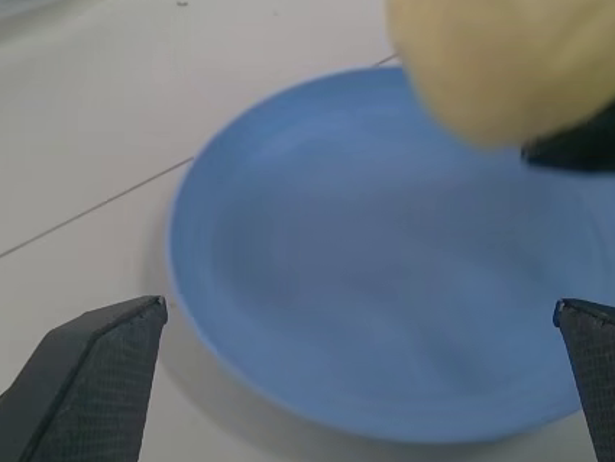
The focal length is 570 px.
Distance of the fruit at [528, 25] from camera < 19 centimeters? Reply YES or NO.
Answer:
YES
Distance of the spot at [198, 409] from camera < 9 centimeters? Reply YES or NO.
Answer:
NO
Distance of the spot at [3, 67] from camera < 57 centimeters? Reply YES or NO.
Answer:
YES
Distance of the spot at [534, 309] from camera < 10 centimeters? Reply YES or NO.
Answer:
NO
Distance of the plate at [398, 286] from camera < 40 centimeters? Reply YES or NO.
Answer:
YES
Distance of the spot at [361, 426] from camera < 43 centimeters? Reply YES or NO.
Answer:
YES
